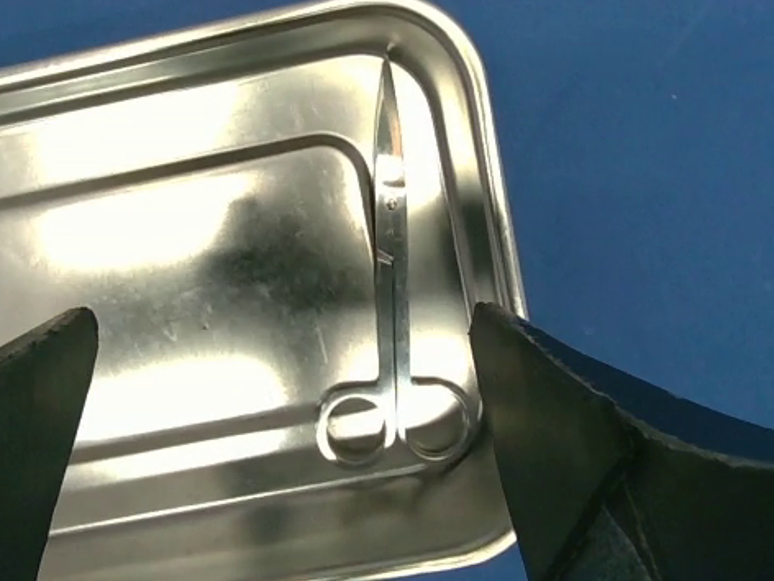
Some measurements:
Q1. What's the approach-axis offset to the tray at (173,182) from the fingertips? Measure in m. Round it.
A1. About 0.07 m.

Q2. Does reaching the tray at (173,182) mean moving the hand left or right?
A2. Left, judging by the image.

